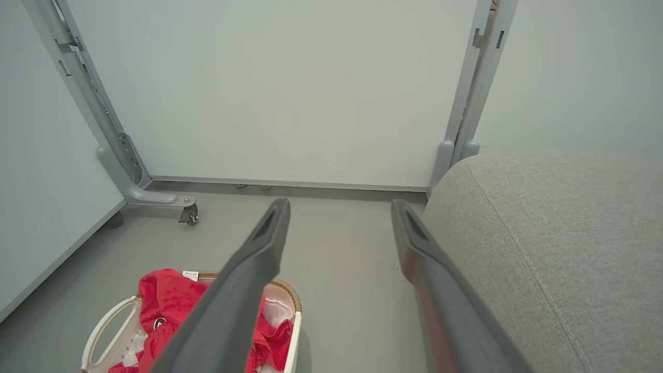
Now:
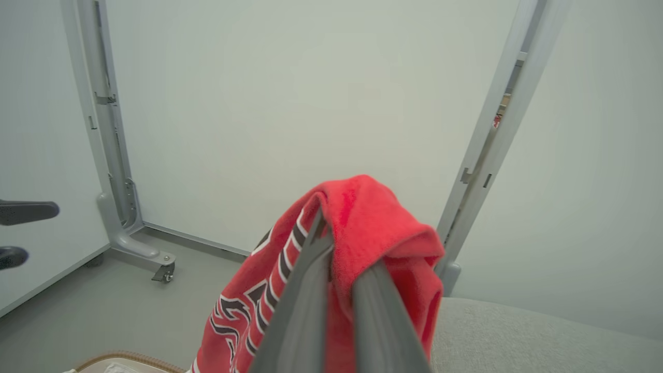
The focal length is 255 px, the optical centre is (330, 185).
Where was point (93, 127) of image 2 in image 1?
[67, 73]
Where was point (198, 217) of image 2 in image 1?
[205, 156]
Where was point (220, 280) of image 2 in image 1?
[245, 211]
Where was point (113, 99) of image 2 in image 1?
[77, 43]
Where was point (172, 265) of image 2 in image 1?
[194, 206]
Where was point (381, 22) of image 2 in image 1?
out of view
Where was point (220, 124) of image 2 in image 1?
[202, 40]
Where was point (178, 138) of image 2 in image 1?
[161, 70]
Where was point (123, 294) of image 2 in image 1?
[154, 242]
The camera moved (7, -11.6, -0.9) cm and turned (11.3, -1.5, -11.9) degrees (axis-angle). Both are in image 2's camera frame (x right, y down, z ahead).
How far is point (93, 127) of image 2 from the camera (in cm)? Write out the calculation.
In image 1: (67, 73)
Lens distortion: too large to triangulate
Depth ≈ 65.0 cm
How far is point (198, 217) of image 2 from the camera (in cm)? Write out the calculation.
In image 1: (205, 156)
Lens distortion: small
Corrected for the turn = (205, 156) rotated by (-11.3, 1.5, 11.9) degrees = (218, 182)
Disparity in y = 182 - 217 = -35 px
Pixels from centre = 182 - 185 = -3 px
Depth = (focal length × move down - pixels from centre × move ahead) / disparity = (255 × (-11.6) - (-3) × (-0.9)) / (-35) = (-2958 - 2.7) / (-35) = -2960.7 / (-35) = 84.6 cm
